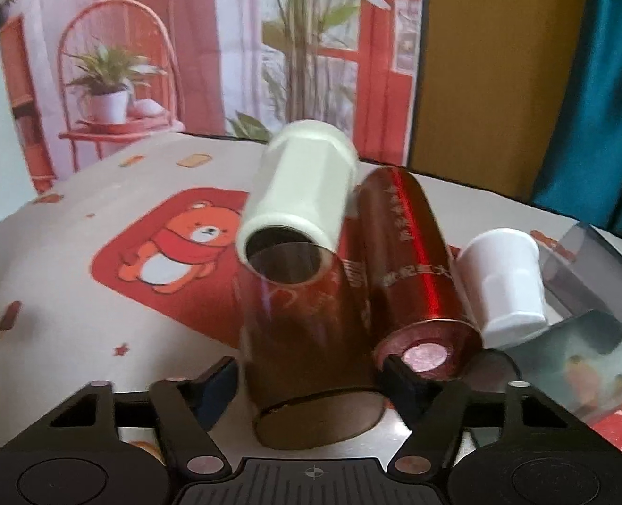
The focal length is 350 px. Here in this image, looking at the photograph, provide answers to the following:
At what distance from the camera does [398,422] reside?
16.9 centimetres

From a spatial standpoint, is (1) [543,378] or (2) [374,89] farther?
(2) [374,89]

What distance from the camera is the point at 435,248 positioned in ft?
0.65

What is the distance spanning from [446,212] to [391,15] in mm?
393

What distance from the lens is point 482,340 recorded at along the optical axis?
0.16 meters

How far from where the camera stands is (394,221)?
0.23 meters

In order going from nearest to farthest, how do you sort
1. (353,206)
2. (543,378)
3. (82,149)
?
1. (543,378)
2. (353,206)
3. (82,149)

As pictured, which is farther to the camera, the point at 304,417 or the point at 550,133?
the point at 550,133

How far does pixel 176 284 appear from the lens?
0.25 metres

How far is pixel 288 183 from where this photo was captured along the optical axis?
0.23 m

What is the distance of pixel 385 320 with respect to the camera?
17.0cm

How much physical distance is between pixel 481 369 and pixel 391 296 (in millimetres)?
60

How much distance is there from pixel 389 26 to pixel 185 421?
630 mm

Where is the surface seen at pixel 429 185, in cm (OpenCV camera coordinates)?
(13.8, -8.0, 39.3)

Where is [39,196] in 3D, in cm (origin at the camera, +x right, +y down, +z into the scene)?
(-39.3, -8.9, 39.5)

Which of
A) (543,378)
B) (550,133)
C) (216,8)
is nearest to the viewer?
(543,378)

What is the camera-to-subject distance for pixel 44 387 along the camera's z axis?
17.1 centimetres

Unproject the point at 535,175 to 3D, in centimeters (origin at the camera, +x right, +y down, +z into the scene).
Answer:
(29.7, -10.8, 39.2)

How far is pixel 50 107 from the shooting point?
2.437 ft

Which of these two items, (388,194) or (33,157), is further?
(33,157)

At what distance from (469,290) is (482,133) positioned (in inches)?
13.97

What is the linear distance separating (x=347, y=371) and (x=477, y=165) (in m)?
0.47

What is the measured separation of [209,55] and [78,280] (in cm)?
54.9
